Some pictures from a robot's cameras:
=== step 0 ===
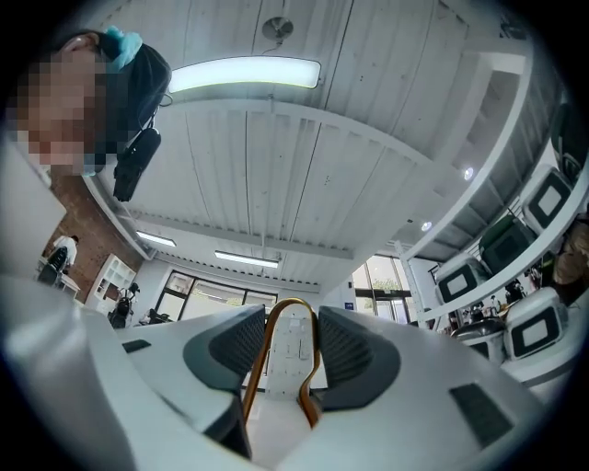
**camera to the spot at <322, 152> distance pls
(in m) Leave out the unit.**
1.25

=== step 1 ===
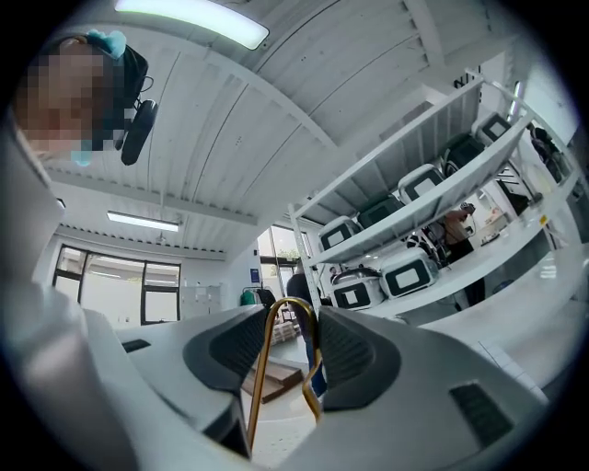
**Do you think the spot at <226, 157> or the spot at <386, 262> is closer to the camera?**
spot at <386, 262>

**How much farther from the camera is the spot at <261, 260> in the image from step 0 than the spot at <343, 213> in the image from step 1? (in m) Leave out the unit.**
0.91

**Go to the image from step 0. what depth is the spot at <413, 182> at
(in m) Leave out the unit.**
1.24

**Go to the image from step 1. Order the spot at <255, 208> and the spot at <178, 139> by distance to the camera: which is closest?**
spot at <178, 139>

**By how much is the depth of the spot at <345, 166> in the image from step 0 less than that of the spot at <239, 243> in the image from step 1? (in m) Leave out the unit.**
1.69

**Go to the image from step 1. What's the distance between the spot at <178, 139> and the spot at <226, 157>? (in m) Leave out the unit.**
0.59

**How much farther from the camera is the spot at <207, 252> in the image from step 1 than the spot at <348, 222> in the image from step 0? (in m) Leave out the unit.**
1.27

